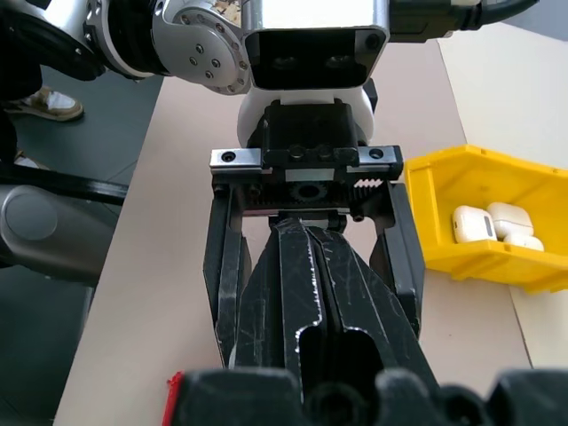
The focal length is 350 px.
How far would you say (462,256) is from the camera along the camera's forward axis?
0.989 ft

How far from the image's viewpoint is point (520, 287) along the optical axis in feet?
1.13

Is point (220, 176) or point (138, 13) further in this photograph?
point (138, 13)

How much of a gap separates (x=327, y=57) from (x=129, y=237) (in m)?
0.23

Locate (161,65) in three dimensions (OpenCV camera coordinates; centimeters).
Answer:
(-8.6, -10.7, 25.4)

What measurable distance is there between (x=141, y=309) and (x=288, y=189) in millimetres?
178

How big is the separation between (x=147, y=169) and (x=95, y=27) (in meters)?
0.12

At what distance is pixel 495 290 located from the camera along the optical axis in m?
0.34

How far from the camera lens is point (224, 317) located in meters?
0.10

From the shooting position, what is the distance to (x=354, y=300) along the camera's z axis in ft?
0.21

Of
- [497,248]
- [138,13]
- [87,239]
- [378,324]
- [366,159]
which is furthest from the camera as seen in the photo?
[87,239]

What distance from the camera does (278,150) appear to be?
0.13 m

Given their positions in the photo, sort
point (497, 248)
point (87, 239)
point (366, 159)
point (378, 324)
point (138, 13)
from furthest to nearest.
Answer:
point (87, 239), point (497, 248), point (138, 13), point (366, 159), point (378, 324)

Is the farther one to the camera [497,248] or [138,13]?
[497,248]

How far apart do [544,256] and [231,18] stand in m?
0.32

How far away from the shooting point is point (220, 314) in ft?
0.34

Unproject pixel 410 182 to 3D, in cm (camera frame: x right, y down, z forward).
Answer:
(13.2, -2.9, 35.0)

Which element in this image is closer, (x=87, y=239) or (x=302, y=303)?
(x=302, y=303)

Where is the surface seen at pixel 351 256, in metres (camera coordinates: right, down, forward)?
(0.015, 0.010, 0.074)

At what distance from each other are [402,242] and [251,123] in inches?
3.26

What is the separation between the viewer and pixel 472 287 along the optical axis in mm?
331

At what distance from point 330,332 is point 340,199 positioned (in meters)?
0.10

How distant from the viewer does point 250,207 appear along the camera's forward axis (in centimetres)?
15.3
